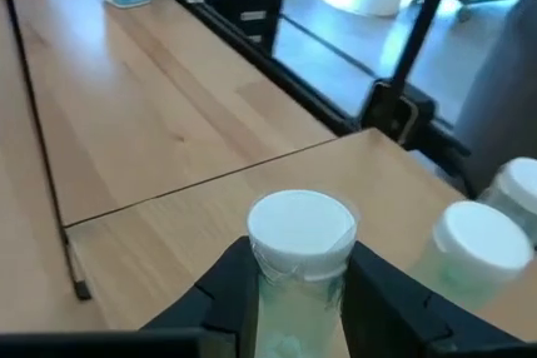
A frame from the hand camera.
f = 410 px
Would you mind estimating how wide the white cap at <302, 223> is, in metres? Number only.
0.025
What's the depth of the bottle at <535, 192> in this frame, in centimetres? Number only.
14.4
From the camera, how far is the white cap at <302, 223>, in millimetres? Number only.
96
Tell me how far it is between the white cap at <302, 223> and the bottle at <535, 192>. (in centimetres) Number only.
10.0
